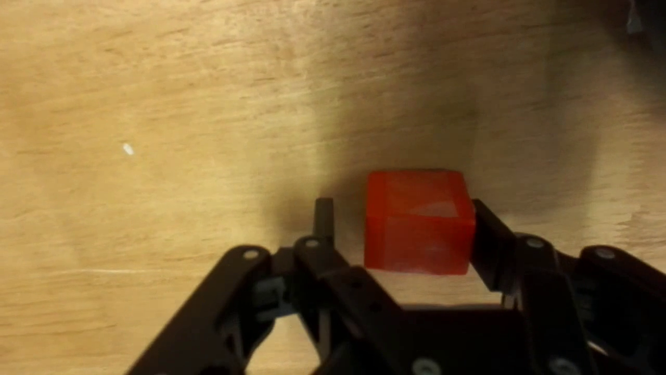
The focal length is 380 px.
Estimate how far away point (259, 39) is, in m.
0.151
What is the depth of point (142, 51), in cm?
15.6
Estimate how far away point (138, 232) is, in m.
0.189
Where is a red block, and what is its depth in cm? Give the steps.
Location: (419, 209)
Edges: (365, 219), (474, 223)
Apparent span = √((474 − 365)² + (223 − 219)²) = 109 px
True span ≈ 3.9 cm
Depth = focal length × true span ÷ apparent span = 380 × 3.9 ÷ 109 = 13.6 cm
